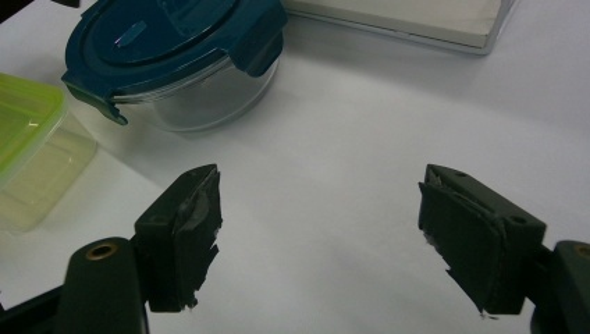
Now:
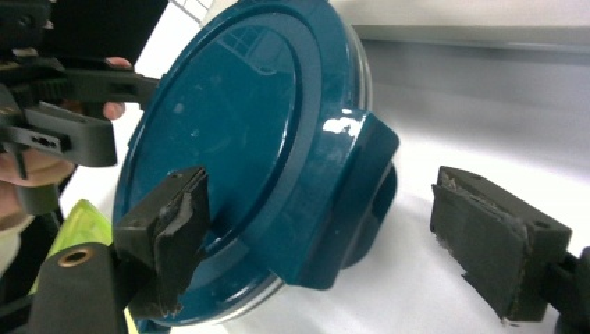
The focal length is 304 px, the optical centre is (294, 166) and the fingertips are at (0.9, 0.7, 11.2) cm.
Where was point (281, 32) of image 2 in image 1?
out of view
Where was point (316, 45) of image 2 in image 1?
out of view
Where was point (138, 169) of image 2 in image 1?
[91, 34]
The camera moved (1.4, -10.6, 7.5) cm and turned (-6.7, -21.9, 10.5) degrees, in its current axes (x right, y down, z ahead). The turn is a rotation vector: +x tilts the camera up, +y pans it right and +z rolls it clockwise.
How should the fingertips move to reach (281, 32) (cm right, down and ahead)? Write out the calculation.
In image 1: out of view, so can't triangulate
Depth ~ 12.3 cm
Right of the camera = (x - centre x) * depth / focal length = (281 - 294) * 12.3 / 304 = -0.5 cm
Down from the camera = (y - centre y) * depth / focal length = (32 - 166) * 12.3 / 304 = -5.4 cm
Offset = (right, down, depth) - fingertips = (-0.5, -5.4, 12.3) - (0.9, 0.7, 11.2) = (-1.4, -6.1, 1.1) cm
Between the fingers? no
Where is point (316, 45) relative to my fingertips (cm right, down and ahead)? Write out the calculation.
In image 1: out of view, so can't triangulate
Depth ~ 10.7 cm
Right of the camera = (x - centre x) * depth / focal length = (316 - 294) * 10.7 / 304 = 0.8 cm
Down from the camera = (y - centre y) * depth / focal length = (45 - 166) * 10.7 / 304 = -4.3 cm
Offset = (right, down, depth) - fingertips = (0.8, -4.3, 10.7) - (0.9, 0.7, 11.2) = (-0.1, -5.0, -0.5) cm
Between the fingers? no
